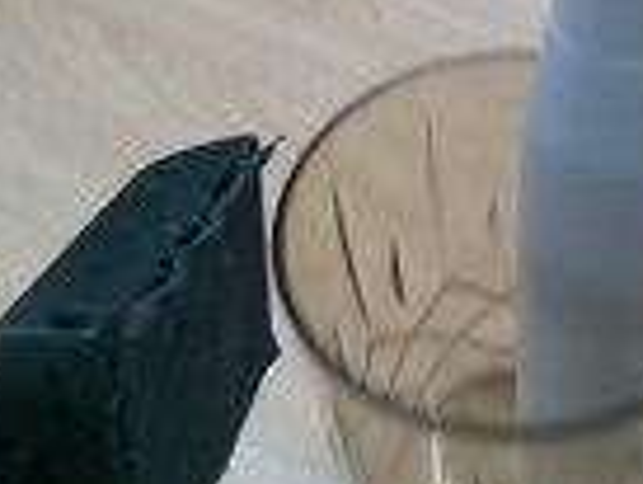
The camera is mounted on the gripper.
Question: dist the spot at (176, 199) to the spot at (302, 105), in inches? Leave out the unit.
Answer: 9.7

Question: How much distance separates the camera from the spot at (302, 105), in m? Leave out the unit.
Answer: 0.332

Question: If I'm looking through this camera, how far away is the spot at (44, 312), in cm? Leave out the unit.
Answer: 7.4

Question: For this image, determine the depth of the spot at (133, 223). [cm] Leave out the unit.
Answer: 8.6

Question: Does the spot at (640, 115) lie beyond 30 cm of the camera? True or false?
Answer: False.

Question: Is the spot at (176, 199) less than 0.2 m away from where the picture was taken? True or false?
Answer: True.

